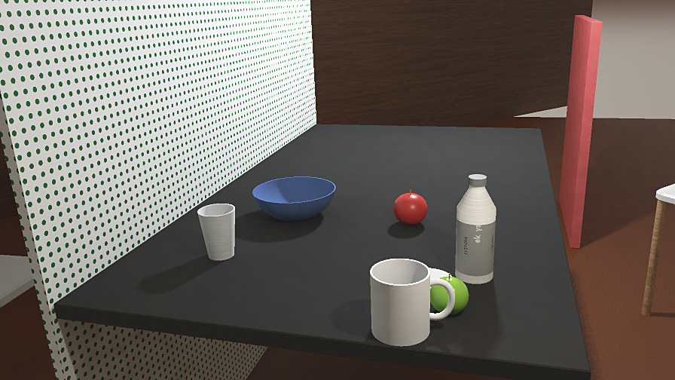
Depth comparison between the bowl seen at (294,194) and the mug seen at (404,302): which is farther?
bowl
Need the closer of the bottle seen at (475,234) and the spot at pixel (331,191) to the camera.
bottle seen at (475,234)
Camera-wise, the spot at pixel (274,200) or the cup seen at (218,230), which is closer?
cup seen at (218,230)
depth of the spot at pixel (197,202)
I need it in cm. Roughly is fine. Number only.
145
